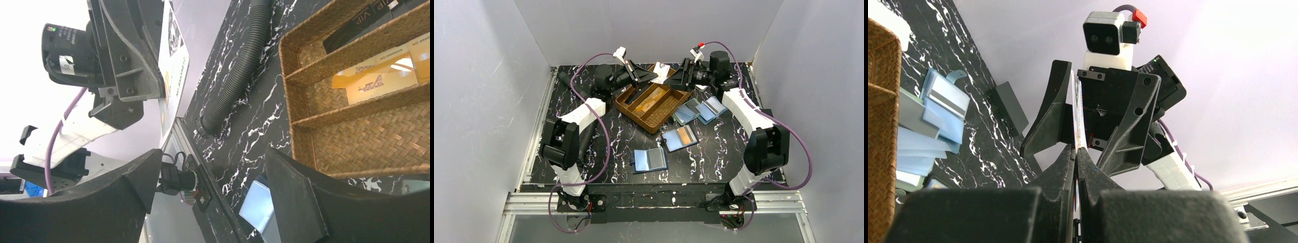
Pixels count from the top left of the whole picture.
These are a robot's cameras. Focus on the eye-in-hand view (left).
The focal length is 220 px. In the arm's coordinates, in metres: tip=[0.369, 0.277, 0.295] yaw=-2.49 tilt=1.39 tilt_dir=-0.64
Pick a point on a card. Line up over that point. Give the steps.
Card: pixel (173, 55)
Where the gripper would land: (360, 173)
Offset right in the image ~ 0.023 m, after correcting for the viewing angle (in raw pixels, the point is left of the landing spot)
Offset up in the image ~ 0.047 m
Image right, in the arm's axes = (cos(yaw), sin(yaw)) = (cos(-2.49), sin(-2.49)) = (-0.795, -0.606)
Image up, in the arm's axes = (-sin(yaw), cos(yaw)) = (0.606, -0.795)
Move = offset right * image right + offset up * image up = 0.023 * (-0.795, -0.606) + 0.047 * (0.606, -0.795) = (0.010, -0.051) m
Target = tip + move = (0.369, 0.277) + (0.010, -0.051) = (0.379, 0.226) m
Distance to move = sqrt(0.010**2 + (-0.051)**2) = 0.052 m
Already lined up (within 0.02 m)? 0.052 >= 0.02, so no
